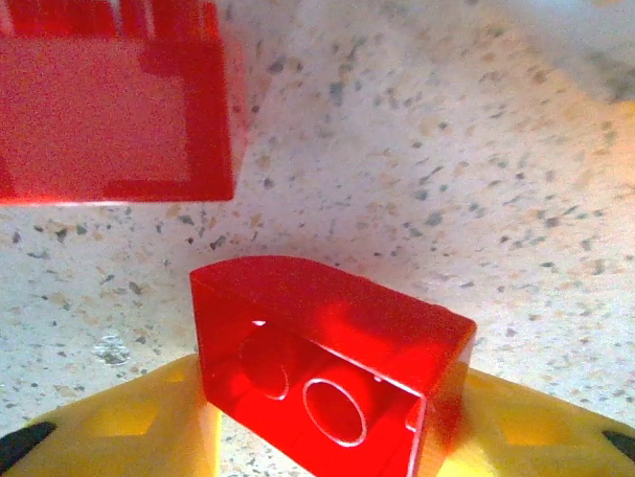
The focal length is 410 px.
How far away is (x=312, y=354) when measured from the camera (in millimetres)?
81

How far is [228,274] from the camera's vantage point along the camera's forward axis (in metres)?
0.084

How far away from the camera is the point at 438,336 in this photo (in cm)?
7.0

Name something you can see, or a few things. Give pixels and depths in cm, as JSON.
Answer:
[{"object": "speckled table", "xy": [488, 194], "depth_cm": 9.0}]

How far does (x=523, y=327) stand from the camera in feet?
0.358

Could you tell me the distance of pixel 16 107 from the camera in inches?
1.79

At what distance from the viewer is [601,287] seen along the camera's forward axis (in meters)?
0.105

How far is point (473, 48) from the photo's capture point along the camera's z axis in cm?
7.6

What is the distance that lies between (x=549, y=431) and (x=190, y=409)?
2.46 inches

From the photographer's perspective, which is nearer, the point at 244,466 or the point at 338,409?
the point at 338,409

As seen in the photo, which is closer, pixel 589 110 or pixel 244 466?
pixel 589 110

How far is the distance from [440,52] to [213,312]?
6.7 cm

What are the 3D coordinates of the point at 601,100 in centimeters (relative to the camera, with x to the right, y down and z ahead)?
(5.8, -2.8, 8.2)

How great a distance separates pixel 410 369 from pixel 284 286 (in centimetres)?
3.0

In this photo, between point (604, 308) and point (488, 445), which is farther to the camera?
point (604, 308)

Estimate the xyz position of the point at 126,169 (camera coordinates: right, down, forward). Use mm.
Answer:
(-23, -8, 50)

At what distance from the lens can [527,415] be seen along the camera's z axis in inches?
2.71

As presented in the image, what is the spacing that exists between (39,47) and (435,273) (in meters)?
0.085
